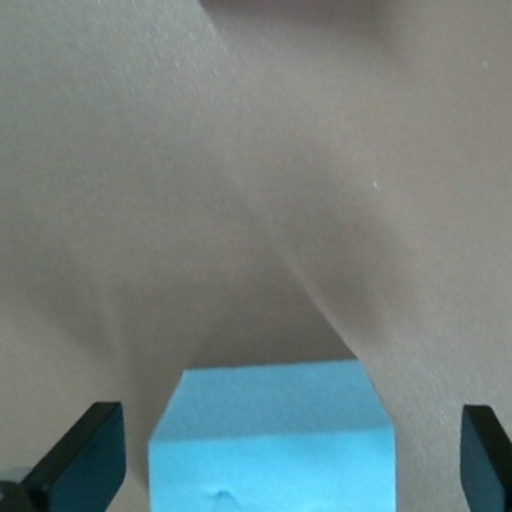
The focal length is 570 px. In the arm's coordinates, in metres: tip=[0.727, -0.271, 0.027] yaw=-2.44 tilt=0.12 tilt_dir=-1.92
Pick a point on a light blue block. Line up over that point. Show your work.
Light blue block: at (272, 465)
Going straight down, the gripper lands at: (292, 436)
Offset right in the picture ≈ -0.005 m
Offset up in the picture ≈ 0.005 m, after correcting for the viewing angle (in raw pixels, the point is below the landing spot)
Picture right, in the arm's axes = (cos(yaw), sin(yaw)) = (cos(-2.44), sin(-2.44)) = (-0.764, -0.645)
Picture up, in the arm's axes = (-sin(yaw), cos(yaw)) = (0.645, -0.764)
Move = offset right * picture right + offset up * picture up = -0.005 * (-0.764, -0.645) + 0.005 * (0.645, -0.764) = (0.007, -0.001) m
Target = tip + move = (0.727, -0.271) + (0.007, -0.001) = (0.734, -0.272) m
Length of the move = sqrt(0.007^2 + (-0.001)^2) = 0.007 m
Lined up before the move (within 0.02 m)? 0.007 < 0.02, so yes
